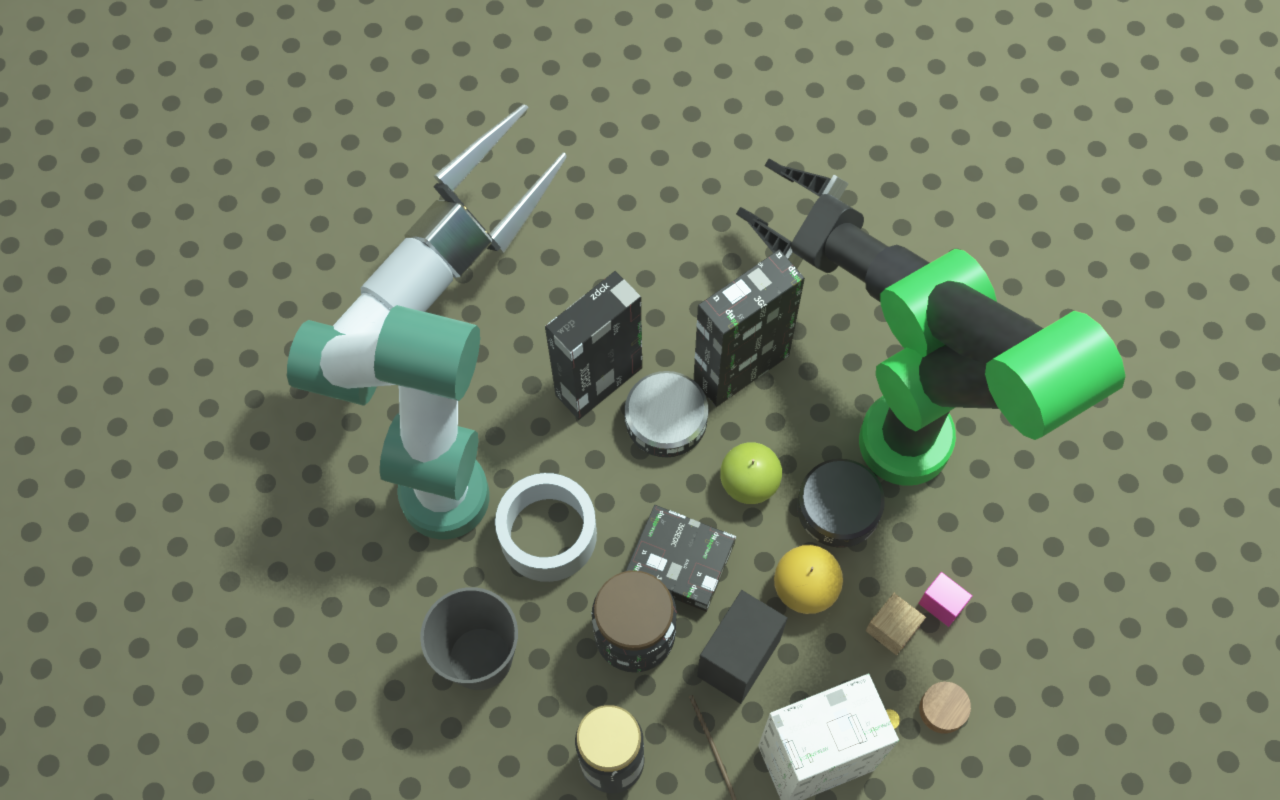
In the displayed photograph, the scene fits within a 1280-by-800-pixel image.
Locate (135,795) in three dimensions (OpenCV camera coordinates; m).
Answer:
(-0.478, 0.375, 1.476)

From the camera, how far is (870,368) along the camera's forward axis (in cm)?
163.6

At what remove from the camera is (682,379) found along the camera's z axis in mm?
1595

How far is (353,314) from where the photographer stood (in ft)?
4.98

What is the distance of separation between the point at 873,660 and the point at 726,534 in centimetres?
18.8

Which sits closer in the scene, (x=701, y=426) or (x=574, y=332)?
(x=574, y=332)

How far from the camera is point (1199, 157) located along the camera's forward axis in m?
1.73

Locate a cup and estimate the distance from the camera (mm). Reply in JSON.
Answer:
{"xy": [470, 637], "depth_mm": 1526}

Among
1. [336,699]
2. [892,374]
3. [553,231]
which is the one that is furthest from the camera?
[553,231]

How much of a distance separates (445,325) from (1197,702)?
0.81 metres

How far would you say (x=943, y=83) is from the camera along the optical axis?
1.77 m

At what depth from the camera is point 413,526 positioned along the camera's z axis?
61.50 inches

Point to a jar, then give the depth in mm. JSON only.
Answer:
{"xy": [610, 749], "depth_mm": 1356}

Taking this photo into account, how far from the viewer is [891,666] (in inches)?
59.70

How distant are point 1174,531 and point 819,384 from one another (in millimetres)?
385

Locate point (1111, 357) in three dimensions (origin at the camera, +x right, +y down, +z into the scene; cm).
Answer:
(35.9, -3.2, 118.6)

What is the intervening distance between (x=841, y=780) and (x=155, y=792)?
647 mm

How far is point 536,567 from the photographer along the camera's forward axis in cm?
150.7

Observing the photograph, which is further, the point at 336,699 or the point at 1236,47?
the point at 1236,47
